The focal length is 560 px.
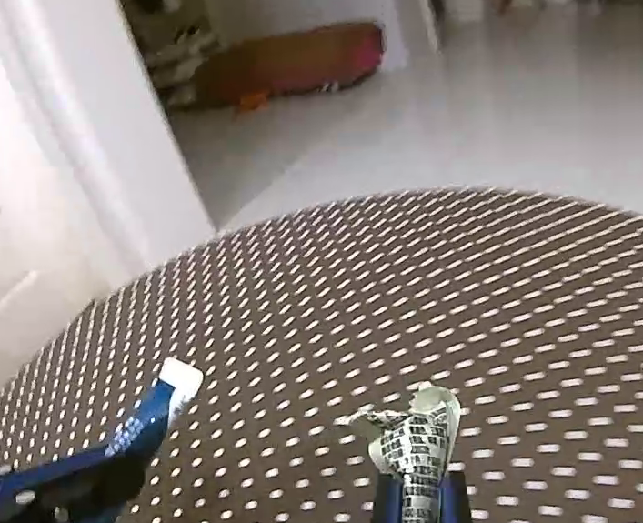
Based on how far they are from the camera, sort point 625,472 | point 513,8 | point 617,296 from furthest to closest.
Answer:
point 513,8 → point 617,296 → point 625,472

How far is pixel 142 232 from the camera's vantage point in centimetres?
181.2

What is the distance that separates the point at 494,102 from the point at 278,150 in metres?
1.029

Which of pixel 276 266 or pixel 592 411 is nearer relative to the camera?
pixel 592 411

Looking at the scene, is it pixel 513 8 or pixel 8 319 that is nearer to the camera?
pixel 8 319

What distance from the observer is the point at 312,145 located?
8.519ft

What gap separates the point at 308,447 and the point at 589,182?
5.732 ft

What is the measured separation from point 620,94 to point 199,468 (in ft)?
8.388

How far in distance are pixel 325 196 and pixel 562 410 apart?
6.415 ft

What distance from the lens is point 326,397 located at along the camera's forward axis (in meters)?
0.246

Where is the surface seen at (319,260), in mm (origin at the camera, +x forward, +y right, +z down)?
(339, -1, -1)

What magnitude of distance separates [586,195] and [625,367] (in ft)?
5.342

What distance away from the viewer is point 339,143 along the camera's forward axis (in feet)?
8.307

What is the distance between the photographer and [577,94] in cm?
231.7

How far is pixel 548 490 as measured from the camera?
0.560 ft

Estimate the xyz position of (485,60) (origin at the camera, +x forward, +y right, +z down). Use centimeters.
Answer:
(300.5, 88.6, -118.3)

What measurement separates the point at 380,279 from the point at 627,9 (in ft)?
13.920

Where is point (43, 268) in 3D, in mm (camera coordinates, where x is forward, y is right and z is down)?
(1752, -949, -9)

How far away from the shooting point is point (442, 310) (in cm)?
26.5

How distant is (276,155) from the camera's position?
104.17 inches

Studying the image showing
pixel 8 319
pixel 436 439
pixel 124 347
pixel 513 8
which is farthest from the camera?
pixel 513 8

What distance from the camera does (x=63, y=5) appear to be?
4.825 feet

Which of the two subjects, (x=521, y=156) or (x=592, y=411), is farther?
(x=521, y=156)
